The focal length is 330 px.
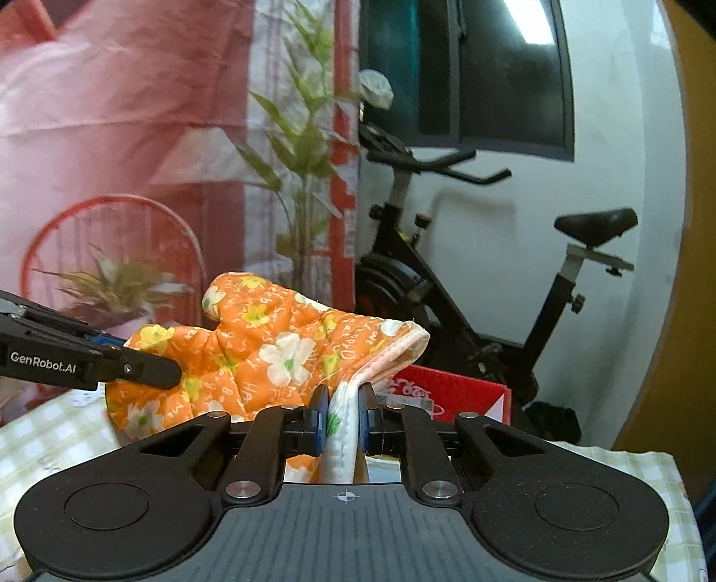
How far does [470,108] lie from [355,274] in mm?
883

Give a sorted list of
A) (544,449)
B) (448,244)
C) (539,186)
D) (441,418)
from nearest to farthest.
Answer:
(544,449) < (441,418) < (539,186) < (448,244)

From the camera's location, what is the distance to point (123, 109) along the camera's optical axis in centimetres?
43.8

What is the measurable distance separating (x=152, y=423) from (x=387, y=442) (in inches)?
6.39

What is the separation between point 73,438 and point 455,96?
163.5 cm

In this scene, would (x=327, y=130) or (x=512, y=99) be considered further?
(x=512, y=99)

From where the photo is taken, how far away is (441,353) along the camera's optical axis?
109.6 cm

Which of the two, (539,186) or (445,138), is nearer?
(539,186)

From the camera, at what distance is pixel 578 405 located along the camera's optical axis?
1.026m

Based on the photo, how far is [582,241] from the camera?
68.4 centimetres

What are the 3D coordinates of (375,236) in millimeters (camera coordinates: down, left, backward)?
(-277, -120, -1191)

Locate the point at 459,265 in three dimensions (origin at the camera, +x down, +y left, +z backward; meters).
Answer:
(-0.185, -0.454, -1.234)

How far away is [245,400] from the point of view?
151mm

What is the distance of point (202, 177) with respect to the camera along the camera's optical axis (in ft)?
2.046

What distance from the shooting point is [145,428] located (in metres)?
0.182

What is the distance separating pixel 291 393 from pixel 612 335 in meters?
1.229

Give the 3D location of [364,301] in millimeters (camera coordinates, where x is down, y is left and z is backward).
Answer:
(-42, -81, -1196)

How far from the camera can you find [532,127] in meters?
1.010

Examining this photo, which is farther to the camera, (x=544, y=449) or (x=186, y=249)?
(x=186, y=249)

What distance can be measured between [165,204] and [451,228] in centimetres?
101.8

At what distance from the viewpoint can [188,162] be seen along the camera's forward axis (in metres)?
0.587

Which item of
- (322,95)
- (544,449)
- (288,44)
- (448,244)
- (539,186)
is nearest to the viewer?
(544,449)

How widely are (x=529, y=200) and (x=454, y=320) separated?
1.715 feet
